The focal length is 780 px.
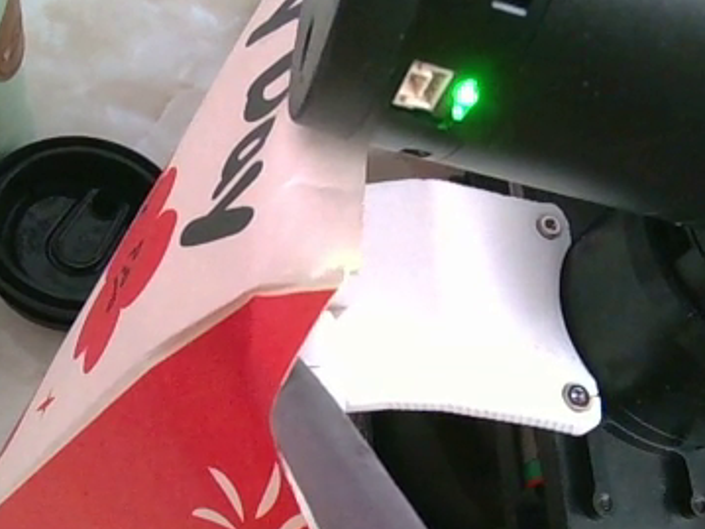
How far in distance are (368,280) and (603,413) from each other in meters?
0.057

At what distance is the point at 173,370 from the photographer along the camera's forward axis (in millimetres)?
115

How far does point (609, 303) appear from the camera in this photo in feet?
0.494

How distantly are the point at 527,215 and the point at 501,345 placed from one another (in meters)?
0.035

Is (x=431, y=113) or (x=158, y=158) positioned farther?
(x=158, y=158)

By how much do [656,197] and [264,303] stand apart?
0.050 metres

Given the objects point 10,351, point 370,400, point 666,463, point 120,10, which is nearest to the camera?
point 370,400

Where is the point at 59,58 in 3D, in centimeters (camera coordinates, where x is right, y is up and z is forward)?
(-15.3, 10.8, 40.9)

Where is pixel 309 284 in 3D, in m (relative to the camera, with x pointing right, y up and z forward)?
(-0.005, -0.003, 0.096)

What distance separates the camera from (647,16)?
75mm

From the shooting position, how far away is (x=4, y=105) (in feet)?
1.059

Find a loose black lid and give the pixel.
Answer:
[67, 227]

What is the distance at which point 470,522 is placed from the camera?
0.696ft

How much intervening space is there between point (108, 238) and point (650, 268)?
270 millimetres

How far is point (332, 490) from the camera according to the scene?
71 mm

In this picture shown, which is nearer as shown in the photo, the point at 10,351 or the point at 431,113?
the point at 431,113

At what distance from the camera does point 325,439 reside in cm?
7.8

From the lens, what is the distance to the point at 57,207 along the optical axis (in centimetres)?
35.4
